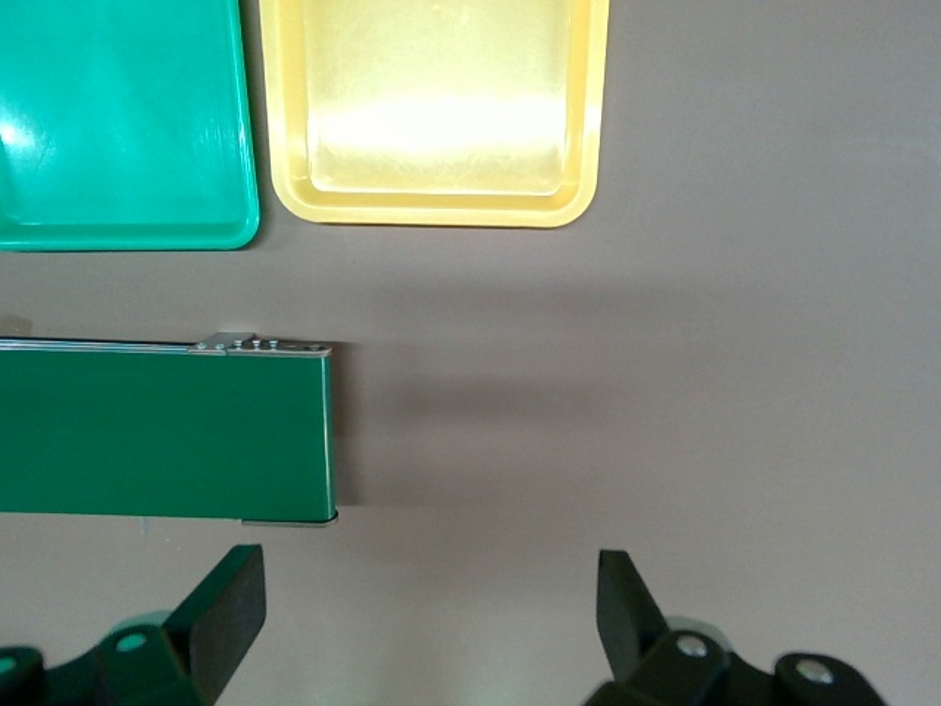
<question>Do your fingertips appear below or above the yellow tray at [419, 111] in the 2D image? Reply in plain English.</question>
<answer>The fingertips appear below the yellow tray at [419, 111] in the 2D image.</answer>
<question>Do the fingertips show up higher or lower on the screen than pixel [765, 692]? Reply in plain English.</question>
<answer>In the shot, the fingertips appear higher than pixel [765, 692].</answer>
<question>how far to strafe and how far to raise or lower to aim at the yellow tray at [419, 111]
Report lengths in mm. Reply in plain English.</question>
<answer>You'd go 31 mm left and 226 mm up.</answer>
